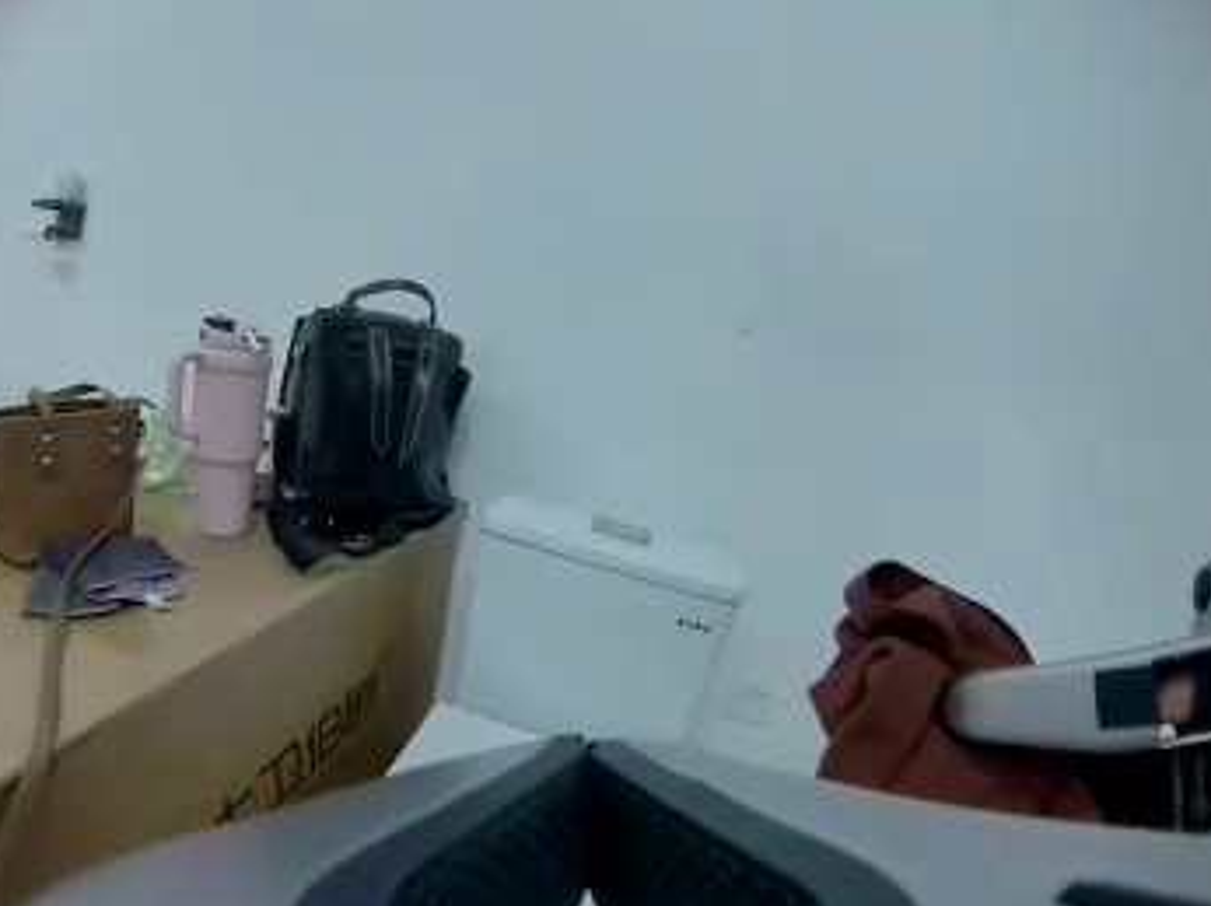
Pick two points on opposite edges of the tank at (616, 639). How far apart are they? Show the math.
Real size ≈ 36.2 cm
Edges: (461, 595), (717, 668)
Apparent size = √((717 − 461)² + (668 − 595)²) = 266 px
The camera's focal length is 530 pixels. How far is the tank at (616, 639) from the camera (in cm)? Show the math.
Depth = focal length × real size ÷ apparent size = 530 × 36.2 ÷ 266 = 72.1 cm
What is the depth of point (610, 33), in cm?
74.2
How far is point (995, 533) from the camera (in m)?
0.76
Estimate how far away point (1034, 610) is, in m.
0.77
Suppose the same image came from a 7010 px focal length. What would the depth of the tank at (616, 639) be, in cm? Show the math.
Depth = focal length × real size ÷ apparent size = 7010 × 36.2 ÷ 266 = 954.0 cm
